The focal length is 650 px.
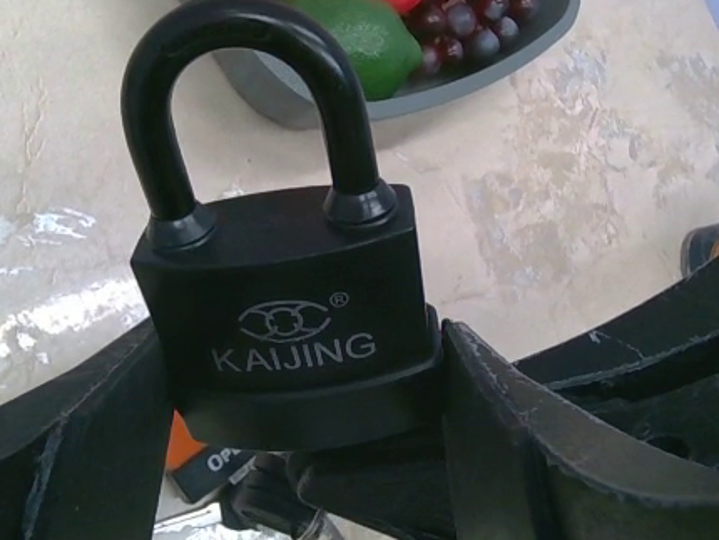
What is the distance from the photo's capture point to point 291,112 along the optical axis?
1.036 feet

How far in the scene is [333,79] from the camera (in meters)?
0.104

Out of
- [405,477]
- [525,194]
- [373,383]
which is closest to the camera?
[373,383]

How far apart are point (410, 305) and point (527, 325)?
302mm

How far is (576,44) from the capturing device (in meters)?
0.492

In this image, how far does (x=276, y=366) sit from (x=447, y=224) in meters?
0.278

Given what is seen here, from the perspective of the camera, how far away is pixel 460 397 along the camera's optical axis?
4.96 inches

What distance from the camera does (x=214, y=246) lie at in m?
0.119

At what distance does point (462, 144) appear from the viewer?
410 mm

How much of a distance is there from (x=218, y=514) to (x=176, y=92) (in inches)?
7.85

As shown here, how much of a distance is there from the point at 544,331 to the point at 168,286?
33.4 centimetres

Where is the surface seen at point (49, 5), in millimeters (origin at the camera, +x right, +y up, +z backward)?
(-146, 124, -294)

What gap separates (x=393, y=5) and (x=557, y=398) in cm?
27.9

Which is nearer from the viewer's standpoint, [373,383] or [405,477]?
[373,383]

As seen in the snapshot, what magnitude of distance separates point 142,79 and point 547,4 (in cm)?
36.2

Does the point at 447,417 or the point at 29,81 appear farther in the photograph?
the point at 29,81

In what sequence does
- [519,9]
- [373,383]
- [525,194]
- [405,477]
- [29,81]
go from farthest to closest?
[525,194], [519,9], [29,81], [405,477], [373,383]

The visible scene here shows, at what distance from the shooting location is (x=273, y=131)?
0.342 metres

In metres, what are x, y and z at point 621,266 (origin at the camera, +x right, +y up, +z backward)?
(0.185, 0.003, -0.465)

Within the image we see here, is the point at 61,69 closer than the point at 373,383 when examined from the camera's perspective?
No

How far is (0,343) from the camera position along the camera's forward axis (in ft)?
0.852

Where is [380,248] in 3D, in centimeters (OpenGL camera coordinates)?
(0.4, 0.4, -11.4)

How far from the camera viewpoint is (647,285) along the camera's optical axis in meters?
0.477
